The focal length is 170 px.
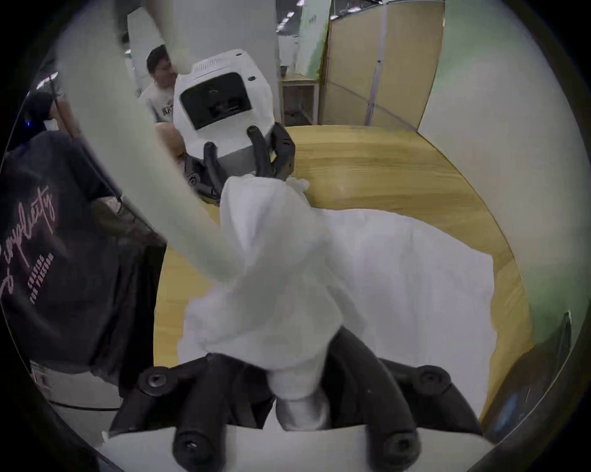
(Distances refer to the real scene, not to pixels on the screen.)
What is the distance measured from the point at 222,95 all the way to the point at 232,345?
0.473ft

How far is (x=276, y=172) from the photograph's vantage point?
0.122 metres

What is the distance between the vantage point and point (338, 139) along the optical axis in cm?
43.6

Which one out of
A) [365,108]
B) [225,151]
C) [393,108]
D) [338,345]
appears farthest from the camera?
[365,108]

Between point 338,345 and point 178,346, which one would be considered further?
point 178,346

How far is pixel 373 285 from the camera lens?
0.194 meters

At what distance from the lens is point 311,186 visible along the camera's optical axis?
32.4 cm

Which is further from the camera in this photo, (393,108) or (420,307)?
(393,108)

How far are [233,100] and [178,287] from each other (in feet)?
0.818

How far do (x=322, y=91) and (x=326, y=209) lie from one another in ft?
6.146

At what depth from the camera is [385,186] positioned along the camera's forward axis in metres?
0.321

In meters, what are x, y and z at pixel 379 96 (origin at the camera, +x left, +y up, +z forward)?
(-0.442, 0.741, 0.652)

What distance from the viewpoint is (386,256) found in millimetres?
213

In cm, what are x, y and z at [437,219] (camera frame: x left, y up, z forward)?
(-28.3, 3.3, 27.2)

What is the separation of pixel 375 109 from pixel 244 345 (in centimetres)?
110.1

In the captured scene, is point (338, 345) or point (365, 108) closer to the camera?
point (338, 345)

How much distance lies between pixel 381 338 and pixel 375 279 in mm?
73

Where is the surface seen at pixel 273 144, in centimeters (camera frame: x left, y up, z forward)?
(1.7, 7.3, 12.6)

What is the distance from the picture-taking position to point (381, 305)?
0.590 ft

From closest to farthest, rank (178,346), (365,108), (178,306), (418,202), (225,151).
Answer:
(225,151)
(178,346)
(178,306)
(418,202)
(365,108)

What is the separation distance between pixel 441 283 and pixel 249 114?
300 millimetres

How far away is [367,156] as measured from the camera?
0.387 meters

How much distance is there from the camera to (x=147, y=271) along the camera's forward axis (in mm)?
322
